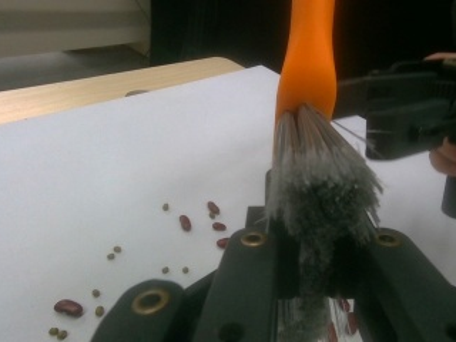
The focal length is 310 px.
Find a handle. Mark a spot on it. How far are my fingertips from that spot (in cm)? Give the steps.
Where the fingertips would meet: pixel (298, 191), depth ≈ 11.4 cm
Handle: pixel (308, 64), depth ≈ 11.8 cm
Forward = object depth − fingertip depth = 11.8 − 11.4 = 0.4 cm
Right of the fingertips ≈ 0.4 cm
Down from the fingertips ≈ -4.8 cm
Distance = √(forward² + right² + down²) = √(0.4² + 0.4² + (-4.8)²) = 4.8 cm
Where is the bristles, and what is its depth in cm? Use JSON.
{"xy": [322, 190], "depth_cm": 7.2}
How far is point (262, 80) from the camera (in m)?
0.547
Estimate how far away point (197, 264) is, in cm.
23.7
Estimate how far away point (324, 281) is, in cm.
7.9
